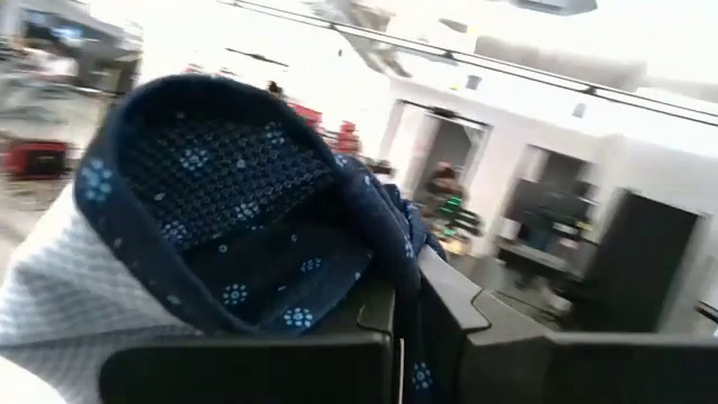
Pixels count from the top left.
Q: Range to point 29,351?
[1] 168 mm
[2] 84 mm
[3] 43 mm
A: [2] 84 mm
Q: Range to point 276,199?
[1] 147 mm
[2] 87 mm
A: [2] 87 mm
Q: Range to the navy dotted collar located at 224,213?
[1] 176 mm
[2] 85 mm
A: [2] 85 mm
